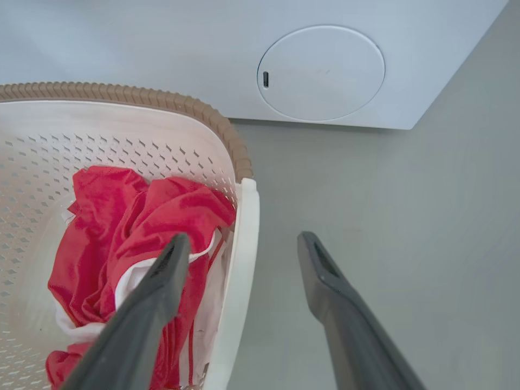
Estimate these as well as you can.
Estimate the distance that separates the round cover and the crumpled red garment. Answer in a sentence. The round cover and the crumpled red garment sit about 220 millimeters from each other.
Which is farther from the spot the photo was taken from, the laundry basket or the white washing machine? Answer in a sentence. Measured from the camera, the farther of the laundry basket and the white washing machine is the white washing machine.
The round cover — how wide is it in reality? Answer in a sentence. A gripper closing on the round cover needs an opening of about 107 millimeters.
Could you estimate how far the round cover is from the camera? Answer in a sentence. In camera coordinates, the round cover has a depth of 227 millimeters.
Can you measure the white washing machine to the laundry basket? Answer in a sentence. distance from the white washing machine to the laundry basket is roughly 79 millimeters
